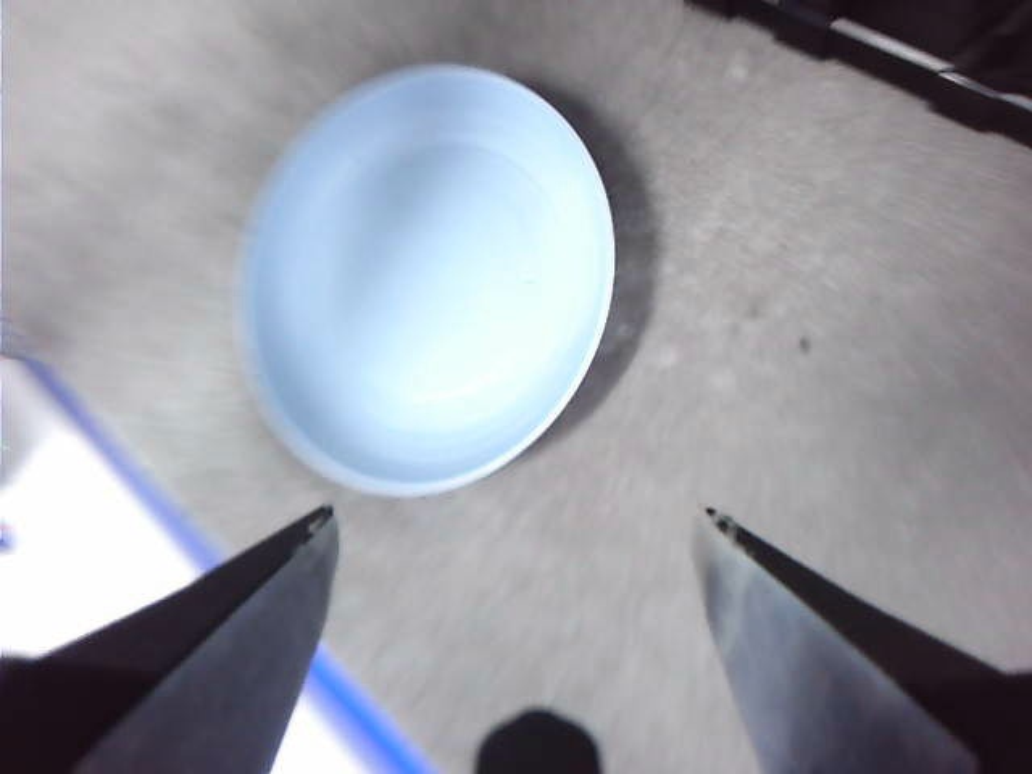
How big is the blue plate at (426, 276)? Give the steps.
Actual size ≈ 20.1 cm
Edges: (428, 66), (428, 494)
Size in pixels = 494 - 66 = 428 px
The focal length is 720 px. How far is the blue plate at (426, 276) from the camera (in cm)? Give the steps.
Depth = focal length × actual size / size in pixels = 720 × 20.1 / 428 = 33.8 cm
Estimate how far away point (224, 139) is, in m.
0.422
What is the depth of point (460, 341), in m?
0.353
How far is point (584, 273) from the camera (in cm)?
32.6
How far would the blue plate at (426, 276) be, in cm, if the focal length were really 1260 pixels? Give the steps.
Depth = focal length × actual size / size in pixels = 1260 × 20.1 / 428 = 59.2 cm
